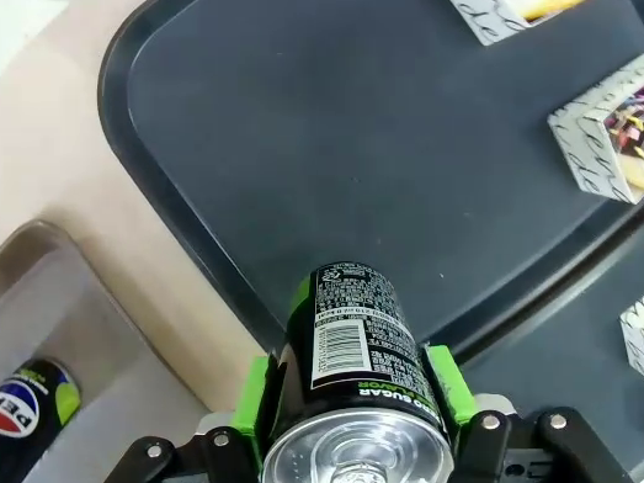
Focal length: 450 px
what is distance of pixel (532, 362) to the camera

Around 27.5 centimeters.

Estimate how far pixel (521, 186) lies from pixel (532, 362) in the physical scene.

Around 12.1 centimeters.

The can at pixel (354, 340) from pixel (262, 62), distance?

Close to 16.4 centimeters.

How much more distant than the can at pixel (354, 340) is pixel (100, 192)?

Pixel (100, 192) is 11.3 centimeters farther back.

